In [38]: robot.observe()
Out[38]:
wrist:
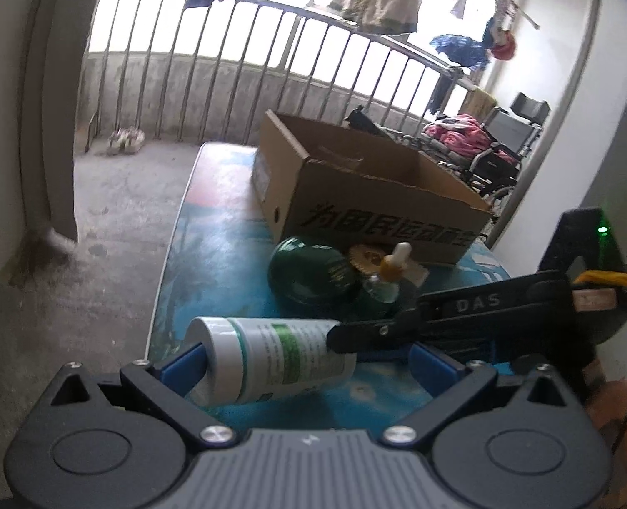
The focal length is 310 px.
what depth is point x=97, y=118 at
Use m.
About 1.574 m.
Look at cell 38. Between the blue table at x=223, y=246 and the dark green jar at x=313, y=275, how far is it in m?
About 0.129 m.
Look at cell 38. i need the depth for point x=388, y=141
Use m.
About 0.552 m.
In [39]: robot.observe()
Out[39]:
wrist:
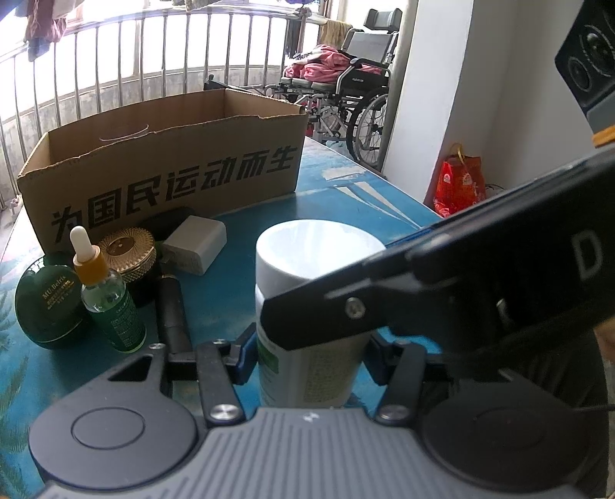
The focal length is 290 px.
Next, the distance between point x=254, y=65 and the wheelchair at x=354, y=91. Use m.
About 0.929 m.
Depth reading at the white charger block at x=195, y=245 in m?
About 0.233 m.
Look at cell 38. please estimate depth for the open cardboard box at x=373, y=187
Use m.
About 0.332 m.
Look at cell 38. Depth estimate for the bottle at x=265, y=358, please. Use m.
About 0.149 m.
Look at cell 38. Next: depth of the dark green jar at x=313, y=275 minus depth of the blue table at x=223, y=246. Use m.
About -0.076 m.
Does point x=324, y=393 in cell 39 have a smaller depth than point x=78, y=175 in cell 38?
Yes.
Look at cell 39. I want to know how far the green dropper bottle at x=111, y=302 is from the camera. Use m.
About 0.147 m.
